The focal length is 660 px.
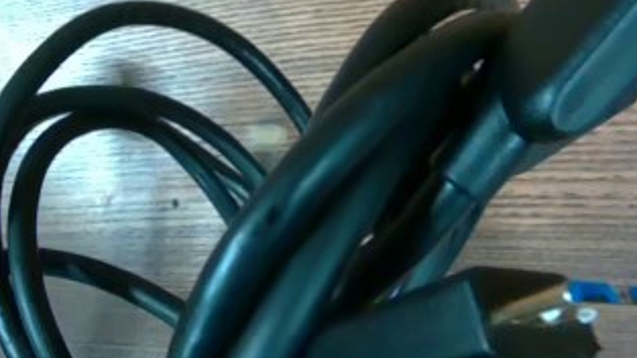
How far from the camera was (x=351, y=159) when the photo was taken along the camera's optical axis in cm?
6.8

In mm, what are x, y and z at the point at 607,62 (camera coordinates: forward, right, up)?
(66, 26, 11)

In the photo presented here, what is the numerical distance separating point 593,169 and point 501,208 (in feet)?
0.093

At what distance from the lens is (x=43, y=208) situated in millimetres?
254

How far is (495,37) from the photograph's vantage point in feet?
0.257

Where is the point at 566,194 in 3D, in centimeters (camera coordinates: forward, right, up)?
(21.7, 7.4, -0.5)

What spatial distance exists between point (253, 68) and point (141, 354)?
0.390ft

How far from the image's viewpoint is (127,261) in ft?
0.809

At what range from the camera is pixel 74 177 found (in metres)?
0.250

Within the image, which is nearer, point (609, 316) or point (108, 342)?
point (609, 316)

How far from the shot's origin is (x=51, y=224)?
0.830 feet

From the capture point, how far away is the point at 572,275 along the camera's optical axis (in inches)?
8.56

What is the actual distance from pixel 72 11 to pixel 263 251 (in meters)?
0.218

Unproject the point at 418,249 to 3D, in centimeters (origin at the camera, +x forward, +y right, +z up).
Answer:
(7.9, 1.1, -0.8)

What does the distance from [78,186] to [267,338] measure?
0.676 ft

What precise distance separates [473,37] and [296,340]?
3.9cm

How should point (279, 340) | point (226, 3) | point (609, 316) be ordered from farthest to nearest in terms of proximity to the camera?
1. point (226, 3)
2. point (609, 316)
3. point (279, 340)

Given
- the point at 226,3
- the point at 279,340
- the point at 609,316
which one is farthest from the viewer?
the point at 226,3

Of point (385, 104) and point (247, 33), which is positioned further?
point (247, 33)

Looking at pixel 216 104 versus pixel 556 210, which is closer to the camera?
pixel 556 210

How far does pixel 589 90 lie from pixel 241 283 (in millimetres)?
38

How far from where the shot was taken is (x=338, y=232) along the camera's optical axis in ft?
0.224

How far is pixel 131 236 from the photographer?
246 mm
